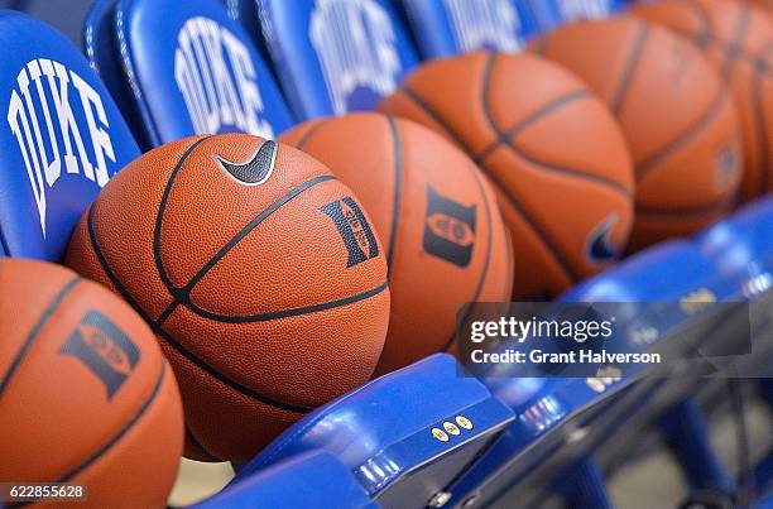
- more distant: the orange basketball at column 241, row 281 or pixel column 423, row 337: Pixel column 423, row 337.
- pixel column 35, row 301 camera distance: 1.2 meters.
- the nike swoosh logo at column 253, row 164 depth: 1.5 meters.
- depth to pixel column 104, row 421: 1.2 meters.
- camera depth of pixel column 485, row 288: 1.6 meters.
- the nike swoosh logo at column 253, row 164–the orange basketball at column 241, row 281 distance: 0.1 meters.
